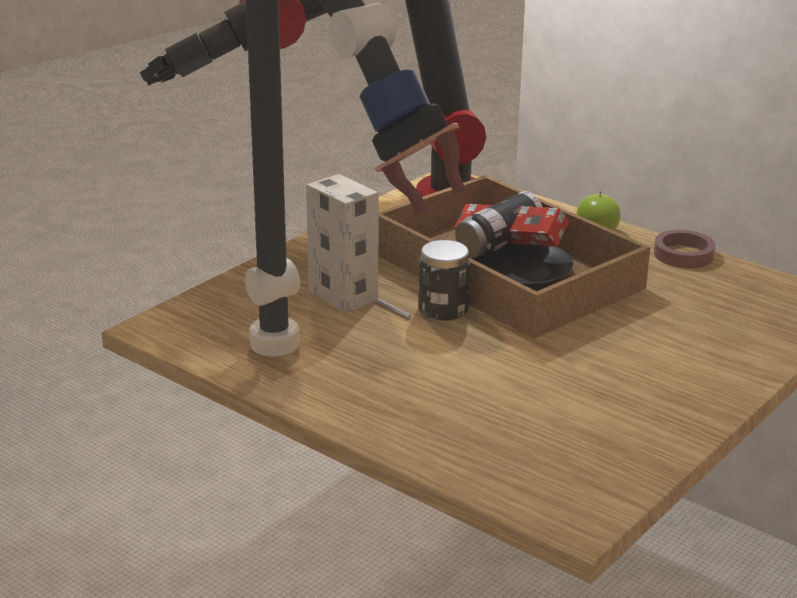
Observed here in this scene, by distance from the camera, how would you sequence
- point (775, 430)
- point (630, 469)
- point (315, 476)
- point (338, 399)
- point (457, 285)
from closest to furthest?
point (630, 469) < point (338, 399) < point (457, 285) < point (775, 430) < point (315, 476)

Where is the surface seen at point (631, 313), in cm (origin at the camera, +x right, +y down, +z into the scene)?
(36.6, 2.3, 216.8)

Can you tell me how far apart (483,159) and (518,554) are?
2.10 m

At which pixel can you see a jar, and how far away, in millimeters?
(493, 224), 2255 millimeters

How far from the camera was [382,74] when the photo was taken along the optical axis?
1.63m

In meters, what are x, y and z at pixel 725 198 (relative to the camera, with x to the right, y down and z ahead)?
(0.625, -0.193, 2.640)

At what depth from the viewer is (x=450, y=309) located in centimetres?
212.6

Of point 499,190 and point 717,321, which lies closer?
point 717,321

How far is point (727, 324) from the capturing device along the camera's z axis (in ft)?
7.02

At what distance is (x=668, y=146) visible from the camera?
267.7cm

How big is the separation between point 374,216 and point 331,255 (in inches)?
3.60

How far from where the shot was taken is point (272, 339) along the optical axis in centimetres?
202.0

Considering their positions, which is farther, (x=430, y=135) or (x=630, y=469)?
(x=630, y=469)

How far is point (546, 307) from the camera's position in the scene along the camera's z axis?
208.5cm

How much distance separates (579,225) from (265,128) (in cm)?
65.2

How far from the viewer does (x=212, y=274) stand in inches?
153.00

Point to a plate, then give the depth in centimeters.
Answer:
[528, 262], 230.6 centimeters

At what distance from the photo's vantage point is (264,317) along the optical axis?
2.02m

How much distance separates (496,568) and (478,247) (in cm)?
80.9
